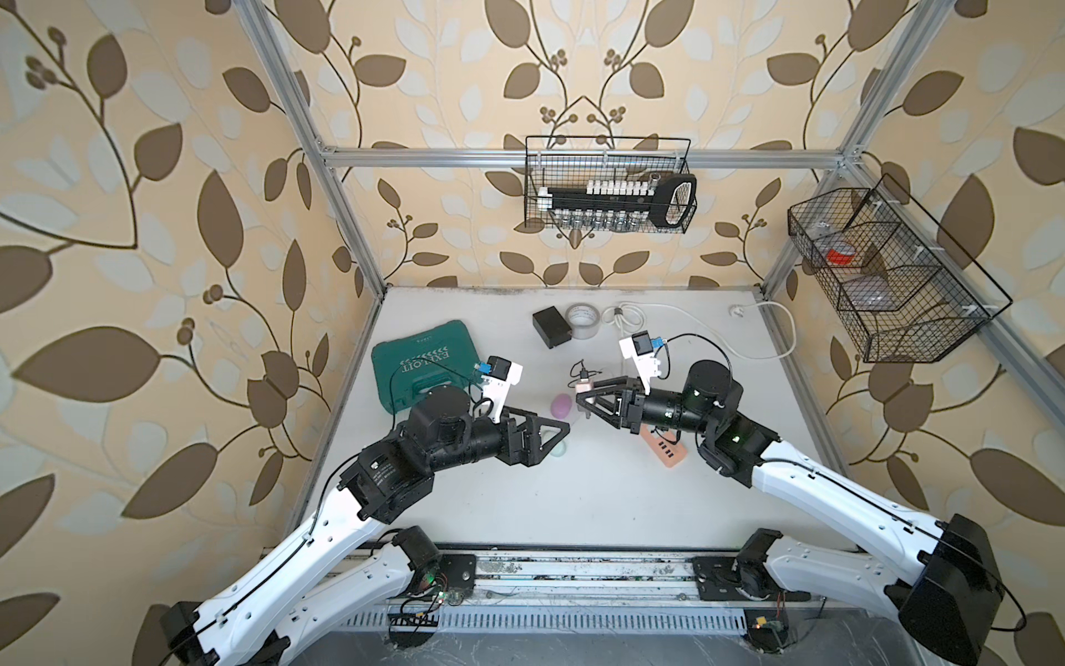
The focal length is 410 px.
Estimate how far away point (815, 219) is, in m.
0.875
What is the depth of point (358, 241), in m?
1.114
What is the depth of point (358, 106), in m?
0.872
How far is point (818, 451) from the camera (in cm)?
91.2
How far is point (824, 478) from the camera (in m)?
0.492
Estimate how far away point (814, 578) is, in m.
0.560
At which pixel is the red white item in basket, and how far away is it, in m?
(838, 257), 0.821 m
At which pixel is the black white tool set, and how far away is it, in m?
(670, 201), 0.849 m
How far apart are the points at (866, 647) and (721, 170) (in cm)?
96.6
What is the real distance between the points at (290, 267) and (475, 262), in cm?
47.3
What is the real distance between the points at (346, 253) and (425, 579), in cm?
84.0
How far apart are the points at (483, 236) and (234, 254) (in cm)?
56.1
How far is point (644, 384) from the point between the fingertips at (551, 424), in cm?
15.9
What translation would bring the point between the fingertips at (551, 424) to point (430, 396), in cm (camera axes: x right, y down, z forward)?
-14.7, -6.9, -15.1
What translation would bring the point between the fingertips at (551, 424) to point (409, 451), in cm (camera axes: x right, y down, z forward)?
-17.9, 0.3, -13.2
